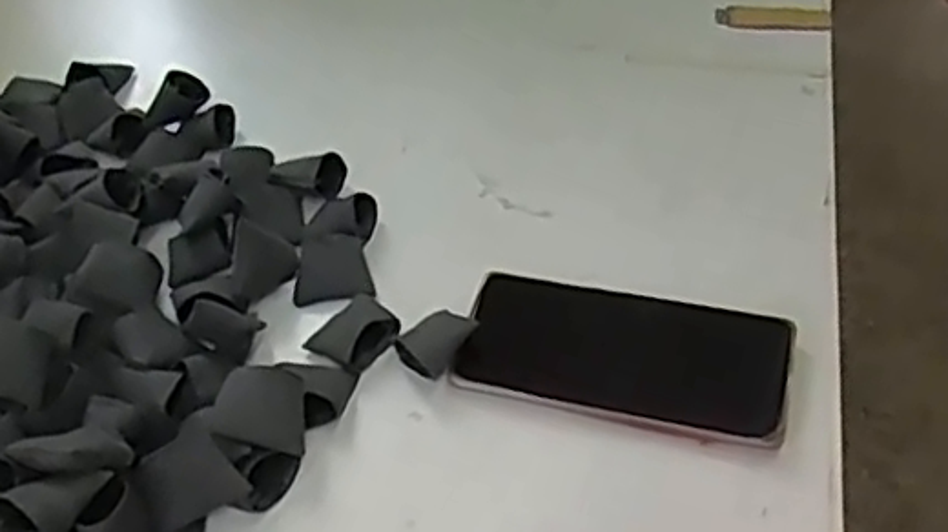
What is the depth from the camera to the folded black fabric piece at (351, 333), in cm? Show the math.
Edge pixels: (315, 353), (374, 297)
Actual span across the view: about 4.2 cm
Apparent span = sqrt((374 - 315)^2 + (353 - 297)^2) = 81 px
Focal length: about 1020 px
Distance from the camera = focal length * actual span / apparent span = 1020 * 4.2 / 81 = 52.9 cm
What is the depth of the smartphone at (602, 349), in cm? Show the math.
Edge pixels: (464, 340), (786, 393)
Actual span across the view: about 16.4 cm
Apparent span = sqrt((786 - 464)^2 + (393 - 340)^2) = 326 px
Distance from the camera = focal length * actual span / apparent span = 1020 * 16.4 / 326 = 51.3 cm
